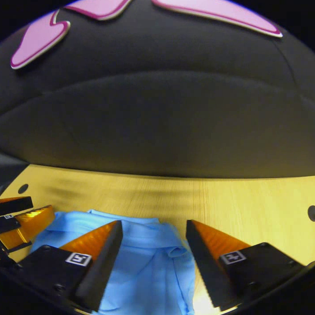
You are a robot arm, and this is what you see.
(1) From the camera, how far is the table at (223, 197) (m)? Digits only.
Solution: 0.248
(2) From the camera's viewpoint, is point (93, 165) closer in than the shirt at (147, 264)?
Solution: no
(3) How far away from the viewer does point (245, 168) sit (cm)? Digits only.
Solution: 23.8
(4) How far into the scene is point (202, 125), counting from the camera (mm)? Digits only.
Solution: 173
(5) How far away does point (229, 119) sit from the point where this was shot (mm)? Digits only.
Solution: 157
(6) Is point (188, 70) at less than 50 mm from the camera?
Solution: no
